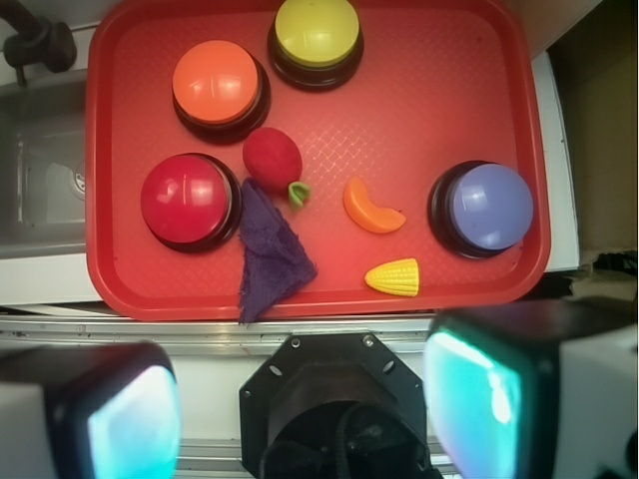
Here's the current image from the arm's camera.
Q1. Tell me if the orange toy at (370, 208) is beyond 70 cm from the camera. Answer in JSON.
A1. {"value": false}

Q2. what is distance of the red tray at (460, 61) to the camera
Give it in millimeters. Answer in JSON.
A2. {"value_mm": 298}

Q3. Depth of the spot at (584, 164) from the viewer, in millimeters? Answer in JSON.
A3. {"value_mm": 295}

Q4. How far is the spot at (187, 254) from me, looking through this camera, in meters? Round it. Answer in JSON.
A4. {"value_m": 0.29}

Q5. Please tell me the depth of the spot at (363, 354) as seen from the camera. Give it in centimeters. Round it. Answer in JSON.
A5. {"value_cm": 27}

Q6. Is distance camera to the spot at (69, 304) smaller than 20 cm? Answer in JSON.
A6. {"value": false}

